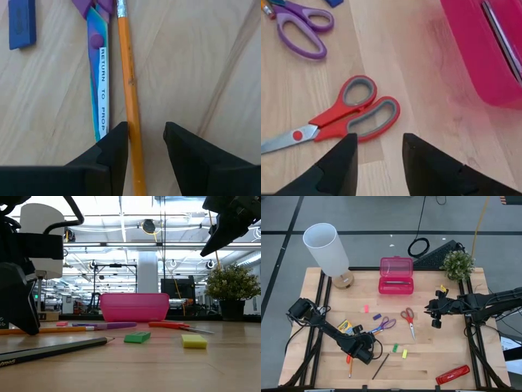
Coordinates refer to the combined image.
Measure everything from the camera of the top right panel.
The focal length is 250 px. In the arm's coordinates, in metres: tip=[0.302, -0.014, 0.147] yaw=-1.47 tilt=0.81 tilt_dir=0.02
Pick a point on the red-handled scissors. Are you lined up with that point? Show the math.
Red-handled scissors: at (338, 117)
Going straight down, the gripper lands at: (352, 185)
Error right in the picture ≈ -0.016 m
Error up in the picture ≈ 0.070 m
Picture right, in the arm's axes = (cos(yaw), sin(yaw)) = (cos(-1.47), sin(-1.47)) = (0.101, -0.995)
Picture up, in the arm's axes = (-sin(yaw), cos(yaw)) = (0.995, 0.101)
Move = error right · picture right + error up · picture up = -0.016 · (0.101, -0.995) + 0.070 · (0.995, 0.101) = (0.068, 0.023) m
New position = tip + move = (0.302, -0.014) + (0.068, 0.023) = (0.370, 0.009) m
Distance to move = √(0.068² + 0.023²) = 0.072 m
Lined up (within 0.02 m)? 0.072 ≥ 0.02, so no
